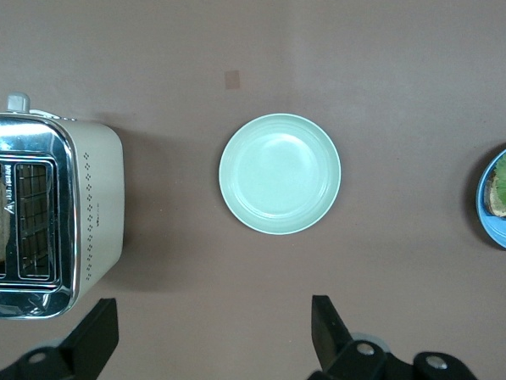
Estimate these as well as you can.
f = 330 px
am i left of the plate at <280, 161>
Yes.
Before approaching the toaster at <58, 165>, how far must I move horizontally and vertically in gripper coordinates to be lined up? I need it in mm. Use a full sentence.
The alignment correction needed for the toaster at <58, 165> in the gripper's own frame is 195 mm left and 60 mm up.
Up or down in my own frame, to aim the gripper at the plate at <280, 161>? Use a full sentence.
In gripper coordinates, the vertical direction toward the plate at <280, 161> is up.
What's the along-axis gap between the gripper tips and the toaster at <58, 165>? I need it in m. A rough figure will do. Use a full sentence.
In the gripper's forward direction, the gap from the tips to the toaster at <58, 165> measures 0.22 m.
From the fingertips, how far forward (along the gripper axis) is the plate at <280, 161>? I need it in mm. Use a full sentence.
Along the gripper's pointing direction, the plate at <280, 161> lies ahead of the fingertips by 391 mm.
